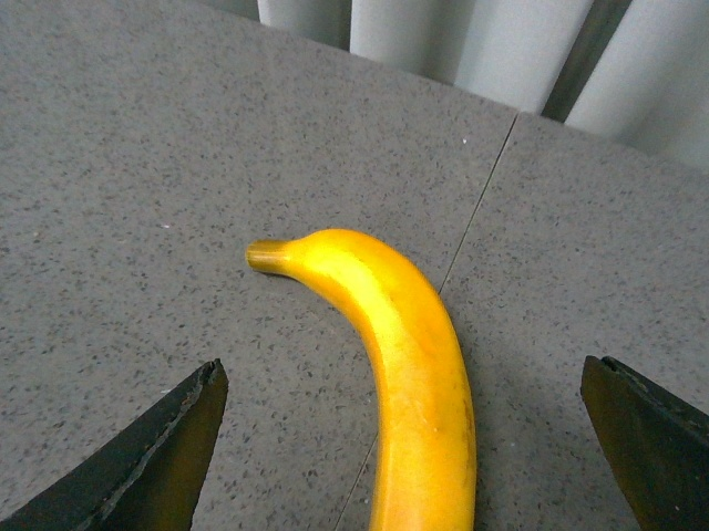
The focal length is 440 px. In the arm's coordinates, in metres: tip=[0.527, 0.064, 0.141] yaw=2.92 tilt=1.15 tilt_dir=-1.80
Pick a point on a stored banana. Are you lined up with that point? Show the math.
Stored banana: at (427, 467)
Spot straight below the gripper: (363, 468)
Error right in the image ≈ 0.020 m
Error up in the image ≈ -0.006 m
Image right, in the arm's axes = (cos(yaw), sin(yaw)) = (cos(2.92), sin(2.92)) = (-0.976, 0.220)
Image up, in the arm's axes = (-sin(yaw), cos(yaw)) = (-0.220, -0.976)
Move = error right * image right + error up * image up = 0.020 * (-0.976, 0.220) + (-0.006) * (-0.220, -0.976) = (-0.018, 0.010) m
Target = tip + move = (0.527, 0.064) + (-0.018, 0.010) = (0.509, 0.074) m
Distance to move = sqrt((-0.018)^2 + 0.010^2) = 0.021 m
Lined up (within 0.02 m)? 0.021 >= 0.02, so no
